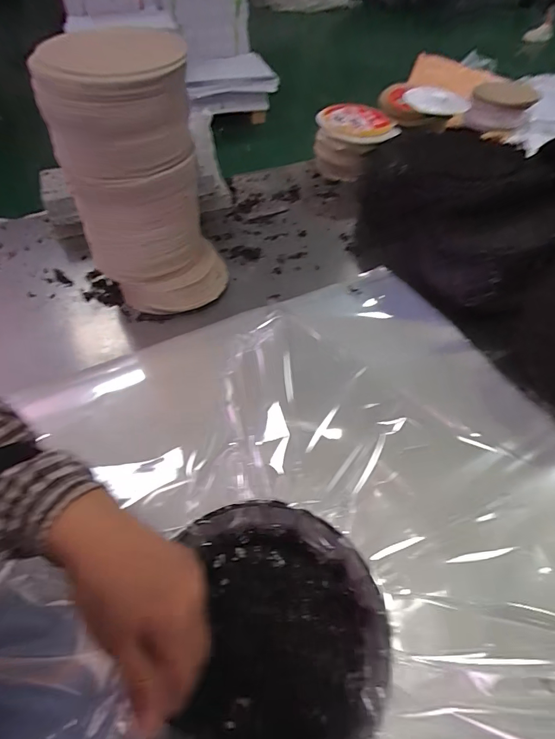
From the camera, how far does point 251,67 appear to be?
2.151m

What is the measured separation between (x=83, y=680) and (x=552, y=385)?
633mm

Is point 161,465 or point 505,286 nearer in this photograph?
point 161,465

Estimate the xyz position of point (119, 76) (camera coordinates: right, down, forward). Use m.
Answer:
(-0.154, -0.285, 0.404)

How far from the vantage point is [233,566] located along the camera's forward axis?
0.397 meters

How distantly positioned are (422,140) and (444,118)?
118 millimetres

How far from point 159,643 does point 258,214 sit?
0.733 m

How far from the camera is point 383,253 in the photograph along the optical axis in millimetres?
723

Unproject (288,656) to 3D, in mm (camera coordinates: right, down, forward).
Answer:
(9, 244, 352)

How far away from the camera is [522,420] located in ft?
1.733

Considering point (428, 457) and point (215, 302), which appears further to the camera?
point (215, 302)

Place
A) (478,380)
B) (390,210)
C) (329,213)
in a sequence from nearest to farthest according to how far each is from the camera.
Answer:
(478,380)
(390,210)
(329,213)

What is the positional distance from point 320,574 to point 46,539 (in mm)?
242

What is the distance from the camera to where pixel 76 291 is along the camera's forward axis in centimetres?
66.8

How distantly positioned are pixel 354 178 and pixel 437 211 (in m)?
0.309

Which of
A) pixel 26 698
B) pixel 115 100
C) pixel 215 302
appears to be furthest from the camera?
pixel 215 302

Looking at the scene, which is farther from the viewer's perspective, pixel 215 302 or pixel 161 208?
pixel 215 302

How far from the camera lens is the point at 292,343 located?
426 millimetres

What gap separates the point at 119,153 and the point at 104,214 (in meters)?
0.090

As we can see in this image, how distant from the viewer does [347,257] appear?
74.3 centimetres

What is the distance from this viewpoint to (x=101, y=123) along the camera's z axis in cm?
41.7

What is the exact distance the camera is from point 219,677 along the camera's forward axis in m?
0.342

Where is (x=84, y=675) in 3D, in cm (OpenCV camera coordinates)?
(-17.5, 27.8, 37.7)
